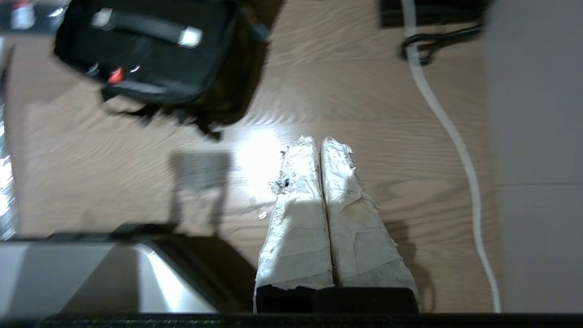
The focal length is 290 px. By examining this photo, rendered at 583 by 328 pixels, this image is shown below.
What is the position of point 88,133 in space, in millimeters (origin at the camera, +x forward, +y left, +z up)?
(674, 474, 72)

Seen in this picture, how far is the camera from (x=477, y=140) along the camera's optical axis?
613 mm

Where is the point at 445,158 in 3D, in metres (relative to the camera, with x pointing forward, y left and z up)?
(0.613, -0.318, 0.013)

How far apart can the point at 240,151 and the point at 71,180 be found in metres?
0.396

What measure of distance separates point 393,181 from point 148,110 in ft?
1.832

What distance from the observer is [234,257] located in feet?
2.048

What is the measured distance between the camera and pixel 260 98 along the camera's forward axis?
25.78 inches

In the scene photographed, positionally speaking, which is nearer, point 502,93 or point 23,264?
point 23,264

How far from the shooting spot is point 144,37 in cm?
52.5

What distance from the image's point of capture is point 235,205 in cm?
63.4

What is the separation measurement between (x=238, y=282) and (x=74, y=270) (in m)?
0.303

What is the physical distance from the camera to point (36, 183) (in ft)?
2.187

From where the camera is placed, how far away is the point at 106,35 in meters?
0.531

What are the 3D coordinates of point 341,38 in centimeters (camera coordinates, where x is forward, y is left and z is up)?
(65.6, -10.8, 28.2)

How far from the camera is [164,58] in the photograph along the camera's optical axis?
520 millimetres

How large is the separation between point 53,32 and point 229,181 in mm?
571

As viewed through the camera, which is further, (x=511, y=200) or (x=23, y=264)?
(x=511, y=200)

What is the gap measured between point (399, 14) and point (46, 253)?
2.408ft

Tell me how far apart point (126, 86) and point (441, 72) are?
2.062 feet

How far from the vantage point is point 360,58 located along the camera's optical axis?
2.126 feet
